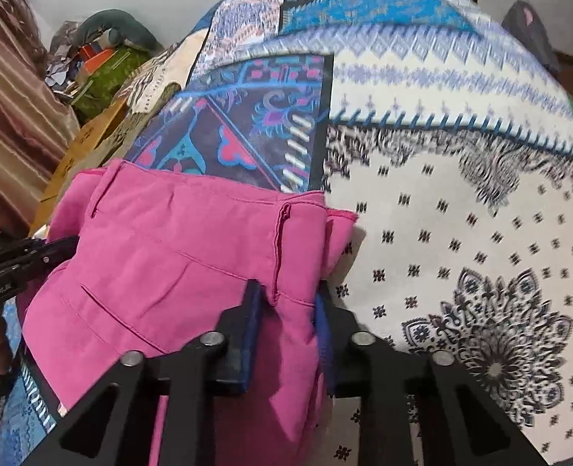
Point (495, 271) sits 105 millimeters from the camera.
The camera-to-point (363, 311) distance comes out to 120 millimeters.
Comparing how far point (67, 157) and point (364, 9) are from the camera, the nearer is point (364, 9).
